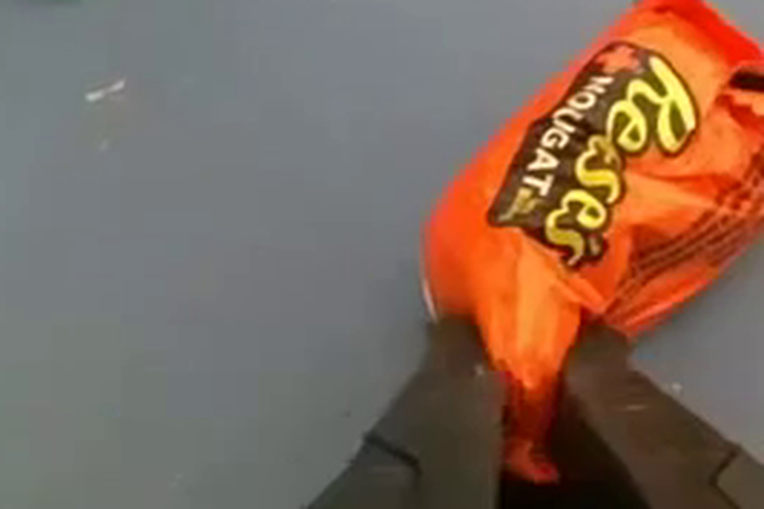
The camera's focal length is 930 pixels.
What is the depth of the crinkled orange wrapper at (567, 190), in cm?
11.0
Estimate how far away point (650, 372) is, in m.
0.112
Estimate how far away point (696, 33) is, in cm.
11.9
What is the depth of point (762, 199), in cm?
11.3
